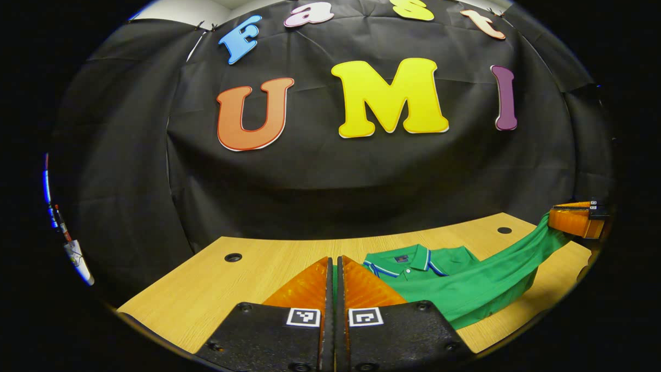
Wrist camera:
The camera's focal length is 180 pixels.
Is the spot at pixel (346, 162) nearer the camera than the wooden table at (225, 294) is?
No
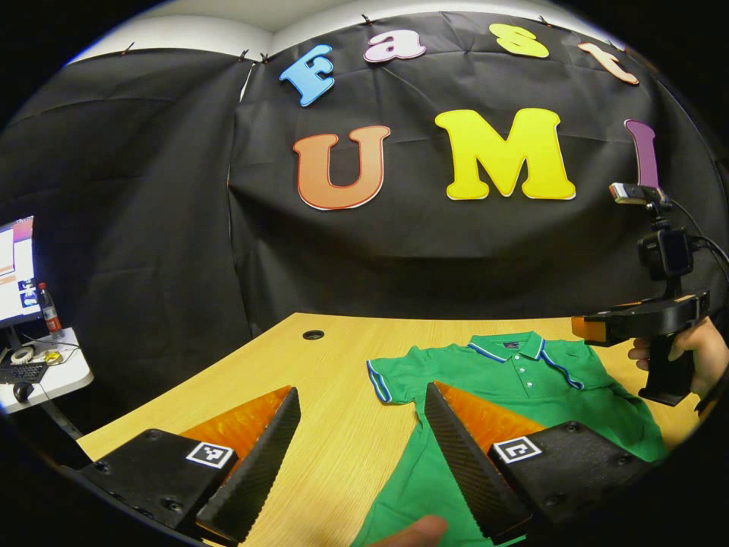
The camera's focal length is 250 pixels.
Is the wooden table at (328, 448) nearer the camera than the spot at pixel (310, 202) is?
Yes
